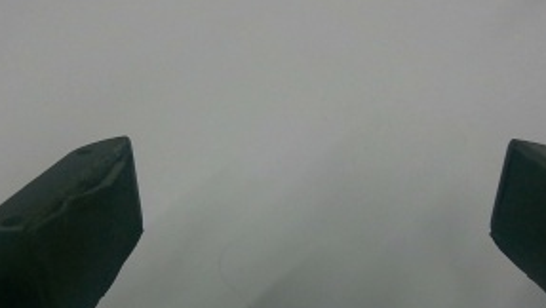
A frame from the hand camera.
- Guess how far the surface at column 470, row 42 is from the lens.
A) 18.2 centimetres B) 6.3 centimetres C) 3.7 centimetres D) 10.7 centimetres
- A)
- Guess how far the surface at column 153, row 232 is from the lens.
A) 14.6 centimetres B) 6.9 centimetres C) 30.7 centimetres D) 3.3 centimetres
- A)
- need distance the surface at column 347, row 141 to the surface at column 52, row 31
A) 10.2 centimetres B) 60.6 centimetres C) 33.4 centimetres D) 18.4 centimetres
- D)
